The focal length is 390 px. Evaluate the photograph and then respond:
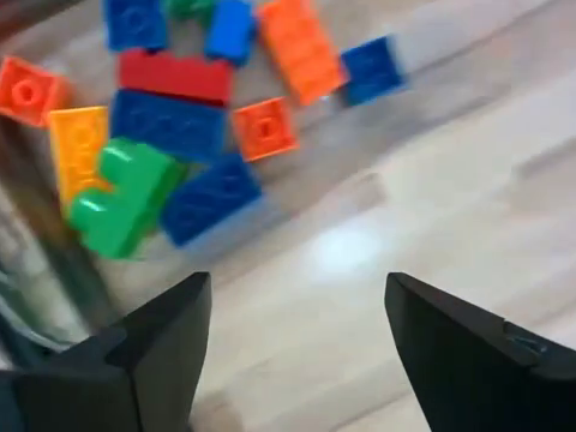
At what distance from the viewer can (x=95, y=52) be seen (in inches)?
9.60

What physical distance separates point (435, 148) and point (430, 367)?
227 mm

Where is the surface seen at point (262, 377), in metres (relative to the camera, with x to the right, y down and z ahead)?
(-0.020, 0.120, 0.287)

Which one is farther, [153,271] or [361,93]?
[153,271]

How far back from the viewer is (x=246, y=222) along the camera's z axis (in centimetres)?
27.1

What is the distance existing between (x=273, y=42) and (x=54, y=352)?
0.807 ft

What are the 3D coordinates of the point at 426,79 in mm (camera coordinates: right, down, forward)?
(96, -95, 276)

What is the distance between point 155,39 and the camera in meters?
0.22

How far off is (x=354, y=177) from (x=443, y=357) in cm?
20.7

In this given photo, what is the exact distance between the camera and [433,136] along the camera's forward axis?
0.28 m

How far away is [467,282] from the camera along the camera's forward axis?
0.983 ft

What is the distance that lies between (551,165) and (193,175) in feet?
0.85

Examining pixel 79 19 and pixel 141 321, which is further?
pixel 79 19

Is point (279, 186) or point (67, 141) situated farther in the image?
point (279, 186)

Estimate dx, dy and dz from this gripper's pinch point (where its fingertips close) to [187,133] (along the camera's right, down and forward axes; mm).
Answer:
(-64, -70, 122)

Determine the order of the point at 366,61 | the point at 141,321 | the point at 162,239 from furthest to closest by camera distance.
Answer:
the point at 162,239
the point at 366,61
the point at 141,321

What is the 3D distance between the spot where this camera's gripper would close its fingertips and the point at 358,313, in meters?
0.20

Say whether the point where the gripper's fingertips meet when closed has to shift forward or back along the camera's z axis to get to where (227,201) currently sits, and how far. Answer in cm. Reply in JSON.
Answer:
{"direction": "forward", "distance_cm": 13.1}

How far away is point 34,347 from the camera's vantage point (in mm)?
247

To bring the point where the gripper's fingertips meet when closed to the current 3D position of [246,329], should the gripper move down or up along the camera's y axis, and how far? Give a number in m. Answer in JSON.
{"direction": "down", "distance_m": 0.063}

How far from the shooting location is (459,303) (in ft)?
0.29

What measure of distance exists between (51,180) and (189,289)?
0.21 m

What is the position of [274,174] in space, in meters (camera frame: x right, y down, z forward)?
(-0.010, -0.029, 0.270)

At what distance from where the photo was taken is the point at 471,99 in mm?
282

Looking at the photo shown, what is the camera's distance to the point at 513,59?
11.14 inches

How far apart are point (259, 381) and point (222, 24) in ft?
0.80

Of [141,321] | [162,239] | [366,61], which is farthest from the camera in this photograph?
[162,239]
